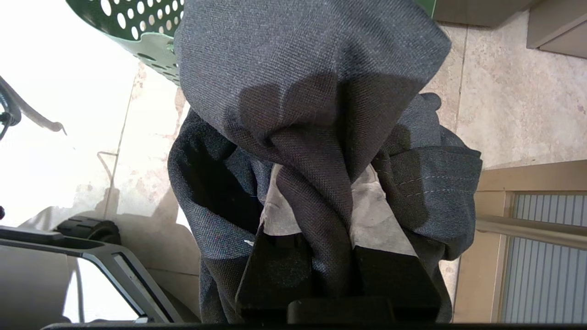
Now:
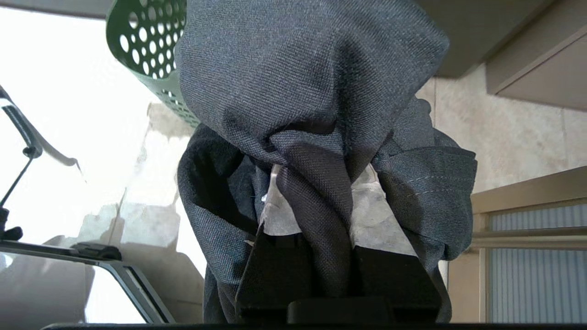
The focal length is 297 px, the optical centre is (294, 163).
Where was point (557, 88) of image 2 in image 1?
out of view
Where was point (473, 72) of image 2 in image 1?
[514, 21]
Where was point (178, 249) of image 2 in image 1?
[177, 221]
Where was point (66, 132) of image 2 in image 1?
[46, 93]
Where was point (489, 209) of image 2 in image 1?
[513, 188]
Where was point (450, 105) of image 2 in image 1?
[481, 61]
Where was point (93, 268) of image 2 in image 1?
[76, 260]
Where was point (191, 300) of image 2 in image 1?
[192, 273]
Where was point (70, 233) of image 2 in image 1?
[64, 204]
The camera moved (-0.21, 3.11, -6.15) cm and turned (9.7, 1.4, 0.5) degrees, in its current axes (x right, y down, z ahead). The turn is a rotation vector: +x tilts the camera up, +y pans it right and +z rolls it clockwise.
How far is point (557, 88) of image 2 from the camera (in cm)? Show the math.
Match in image 1: out of view, so can't triangulate
Estimated depth ≈ 65.5 cm
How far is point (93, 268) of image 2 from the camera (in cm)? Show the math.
Match in image 1: (76, 260)
Lens distortion: small
Corrected for the turn = (76, 260) rotated by (-9.7, -1.4, -0.5) degrees = (49, 324)
Disparity in y = 324 − 268 = 56 px
Pixels from centre = 324 − 163 = 161 px
Depth = (focal length × move down − pixels from centre × move ahead) ÷ disparity = (297 × 3.11 − 161 × (-6.15)) ÷ 56 = (923.67 − (-990.15)) ÷ 56 = 1913.82 ÷ 56 = 34.2 cm
